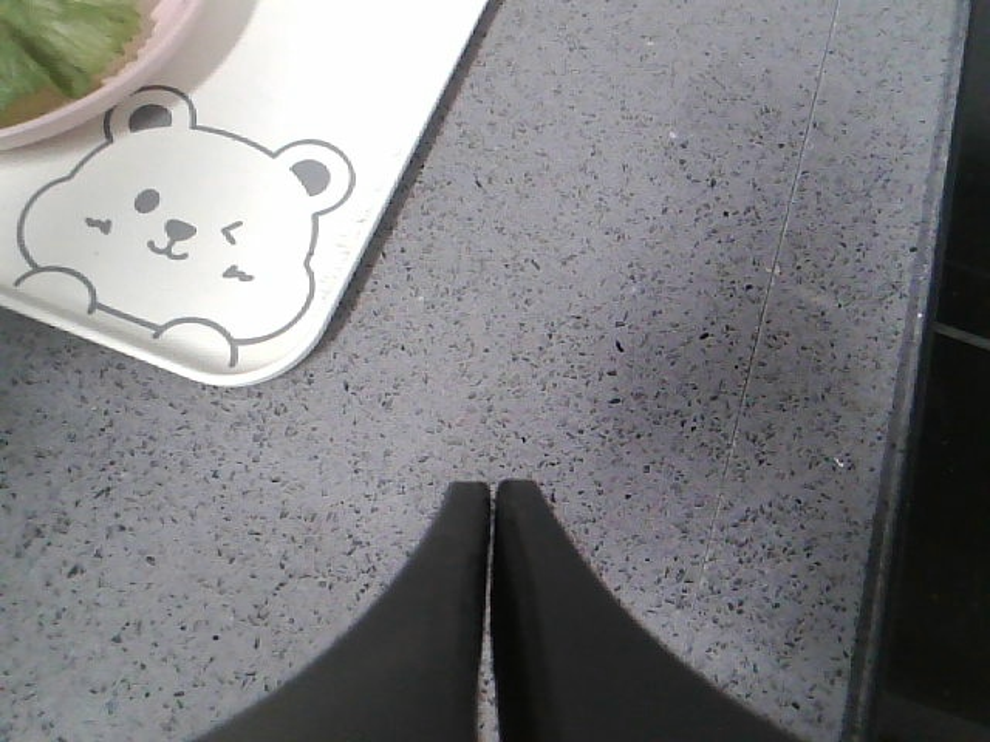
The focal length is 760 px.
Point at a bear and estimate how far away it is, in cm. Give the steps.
Location: (183, 223)
Opposite edges: (67, 174), (310, 266)
Apparent size = √((310 − 67)² + (266 − 174)²) = 260 px
Physical size ≈ 10.2 cm
Depth = focal length × physical size ÷ apparent size = 760 × 10.2 ÷ 260 = 29.8 cm
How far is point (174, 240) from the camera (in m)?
0.291
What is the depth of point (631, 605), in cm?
25.4
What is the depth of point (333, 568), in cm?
25.3
